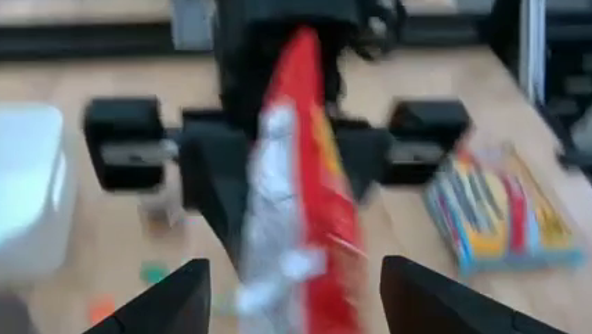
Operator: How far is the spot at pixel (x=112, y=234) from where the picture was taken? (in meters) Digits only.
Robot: 0.392
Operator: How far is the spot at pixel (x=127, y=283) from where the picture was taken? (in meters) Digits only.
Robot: 0.363
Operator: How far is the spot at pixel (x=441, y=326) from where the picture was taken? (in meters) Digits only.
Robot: 0.080
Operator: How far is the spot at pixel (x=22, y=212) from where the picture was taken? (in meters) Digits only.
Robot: 0.393
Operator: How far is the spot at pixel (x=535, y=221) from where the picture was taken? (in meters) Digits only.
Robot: 0.408
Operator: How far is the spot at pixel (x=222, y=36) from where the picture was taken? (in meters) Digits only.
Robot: 0.249
